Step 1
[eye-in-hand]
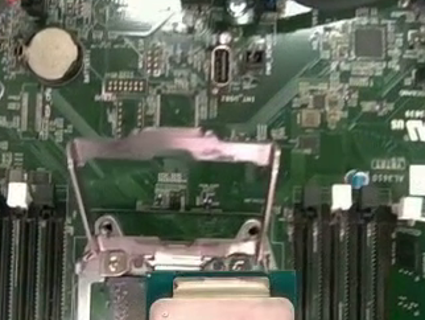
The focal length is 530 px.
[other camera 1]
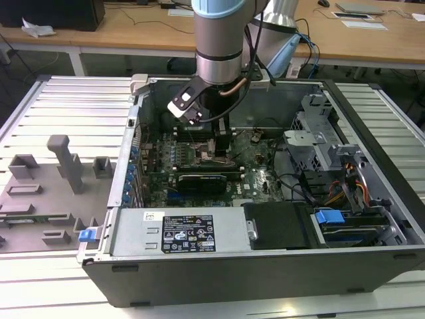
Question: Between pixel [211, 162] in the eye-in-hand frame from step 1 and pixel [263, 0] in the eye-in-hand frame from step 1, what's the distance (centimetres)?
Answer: 6.3 centimeters.

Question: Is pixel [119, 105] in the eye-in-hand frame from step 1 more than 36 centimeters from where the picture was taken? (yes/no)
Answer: No.

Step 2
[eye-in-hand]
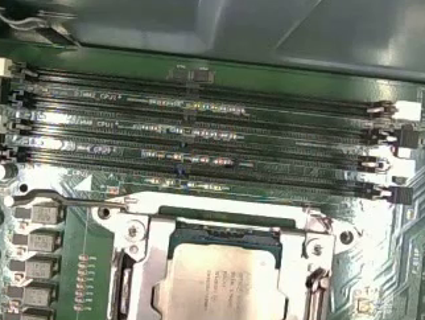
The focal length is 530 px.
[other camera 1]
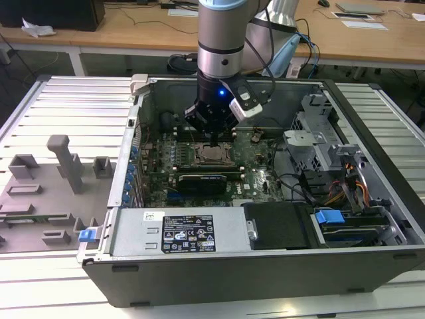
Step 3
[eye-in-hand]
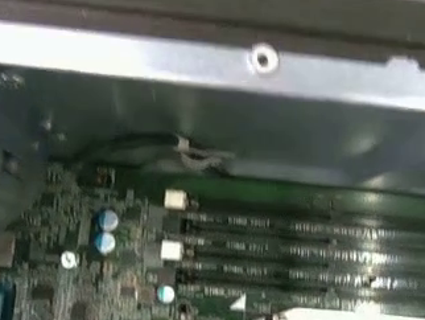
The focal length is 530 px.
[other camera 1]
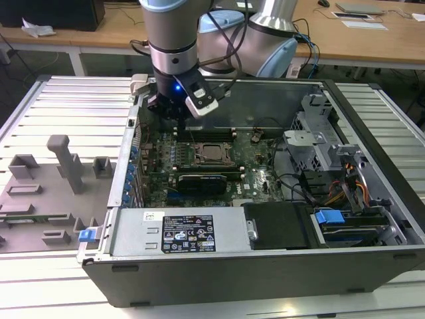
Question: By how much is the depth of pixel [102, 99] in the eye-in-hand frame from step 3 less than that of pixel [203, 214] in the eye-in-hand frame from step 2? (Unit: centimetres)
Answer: 6.1 centimeters.

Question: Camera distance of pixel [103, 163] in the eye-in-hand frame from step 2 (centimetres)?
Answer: 20.0 centimeters.

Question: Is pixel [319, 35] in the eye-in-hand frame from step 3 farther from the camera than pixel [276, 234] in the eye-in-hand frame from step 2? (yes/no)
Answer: No.

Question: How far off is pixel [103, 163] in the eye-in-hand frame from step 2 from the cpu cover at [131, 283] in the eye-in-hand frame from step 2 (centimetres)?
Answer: 4.7 centimeters.

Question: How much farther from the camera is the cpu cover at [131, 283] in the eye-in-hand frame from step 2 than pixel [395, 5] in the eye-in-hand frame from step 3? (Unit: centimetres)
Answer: 11.0 centimeters.

